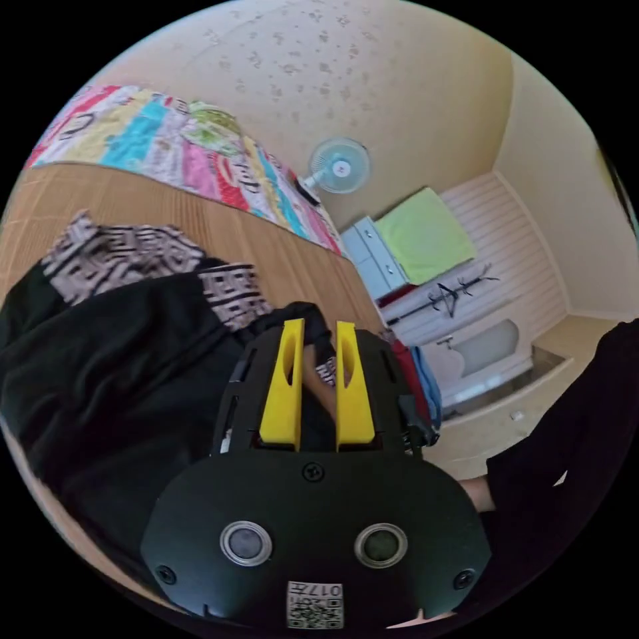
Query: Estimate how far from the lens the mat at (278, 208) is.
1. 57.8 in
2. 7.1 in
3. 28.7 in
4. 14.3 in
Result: 3
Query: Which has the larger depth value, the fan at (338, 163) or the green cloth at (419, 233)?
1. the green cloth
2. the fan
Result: 1
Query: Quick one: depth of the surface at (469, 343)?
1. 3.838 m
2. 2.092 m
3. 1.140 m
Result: 2
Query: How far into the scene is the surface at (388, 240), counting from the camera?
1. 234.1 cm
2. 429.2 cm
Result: 1
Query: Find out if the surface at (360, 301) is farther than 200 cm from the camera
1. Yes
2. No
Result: 2
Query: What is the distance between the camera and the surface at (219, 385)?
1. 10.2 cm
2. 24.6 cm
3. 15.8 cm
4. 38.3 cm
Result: 2
